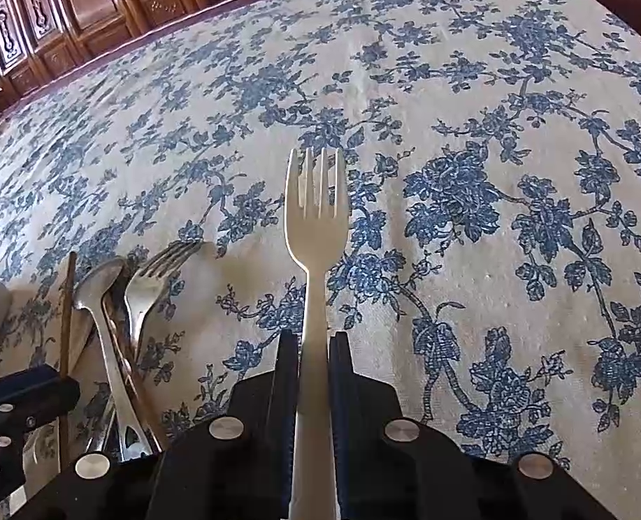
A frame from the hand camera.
The real-world distance between pixel x=446, y=363 and the white plastic fork @ x=316, y=216 is approximately eight centimetres.
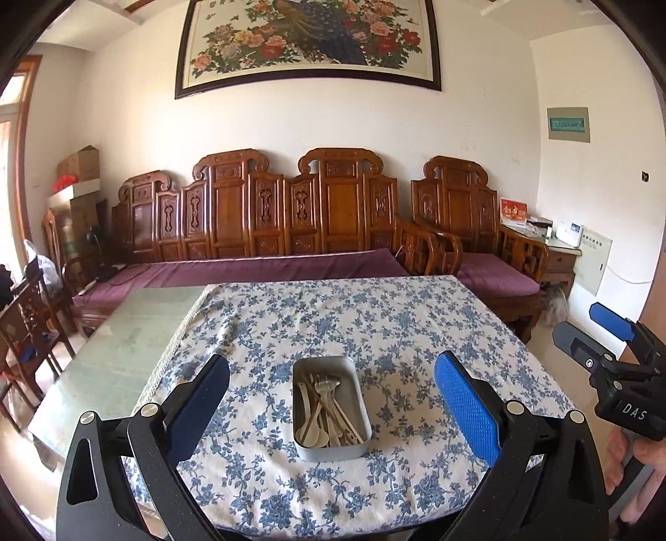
The real-world distance between the carved wooden bench @ x=266, y=224 and pixel x=133, y=380 is approximately one hundred twenty-two centimetres.
